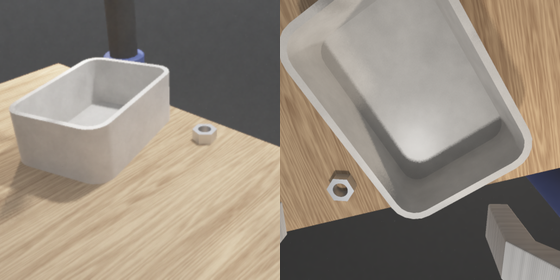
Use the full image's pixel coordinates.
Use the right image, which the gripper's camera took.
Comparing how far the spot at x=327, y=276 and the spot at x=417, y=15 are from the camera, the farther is the spot at x=327, y=276.
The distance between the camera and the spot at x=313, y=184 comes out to 371 mm.
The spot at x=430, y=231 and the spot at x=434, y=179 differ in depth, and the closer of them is the spot at x=434, y=179.
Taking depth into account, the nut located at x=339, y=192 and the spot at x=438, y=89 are 195 mm apart.
